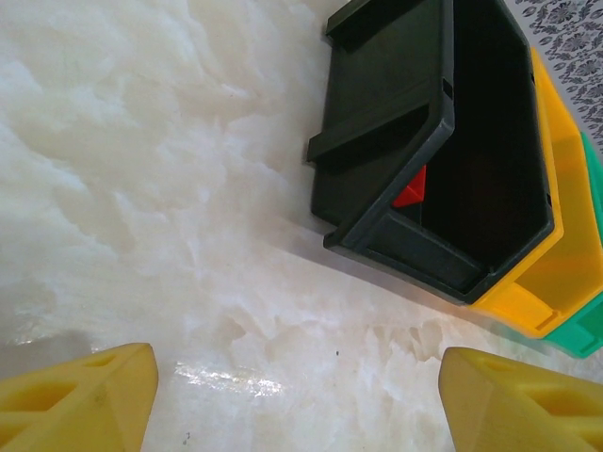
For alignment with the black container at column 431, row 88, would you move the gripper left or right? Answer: right
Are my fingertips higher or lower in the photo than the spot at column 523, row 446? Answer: higher
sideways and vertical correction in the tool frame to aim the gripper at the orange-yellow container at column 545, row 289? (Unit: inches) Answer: right by 7.8 in, down by 4.0 in
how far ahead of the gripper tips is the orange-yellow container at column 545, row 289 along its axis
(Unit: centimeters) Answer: 17.5 cm
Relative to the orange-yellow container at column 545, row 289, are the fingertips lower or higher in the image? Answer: lower
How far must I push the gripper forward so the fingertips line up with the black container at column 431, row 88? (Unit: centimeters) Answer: 8.2 cm
